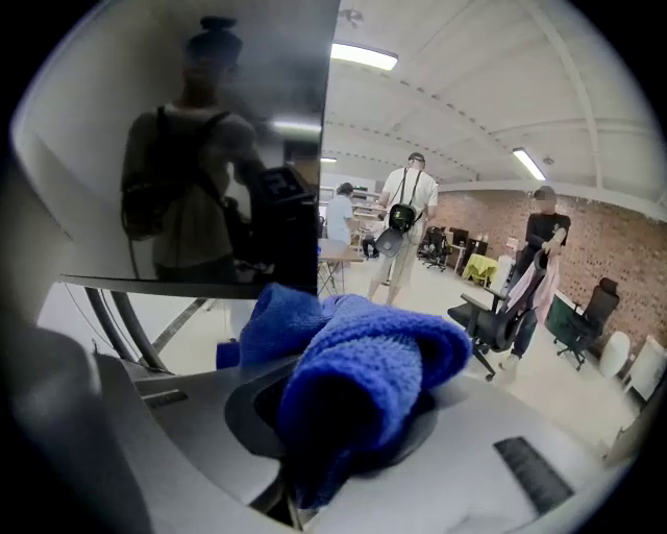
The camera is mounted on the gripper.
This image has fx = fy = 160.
Would the spot at [406, 127] be farther from the viewpoint than the spot at [469, 208]? Yes or no? Answer: No
Report the depth value at the spot at [469, 225]. Answer: About 3.44m
Is the spot at [364, 122] at less than 1.7m from the camera? Yes or no? Answer: No
Tell me how far it is between the spot at [364, 122] and the spot at [406, 127]. Answer: About 0.82m
Please tell me the depth of the spot at [418, 137] as seen from the camera. Answer: About 2.45m
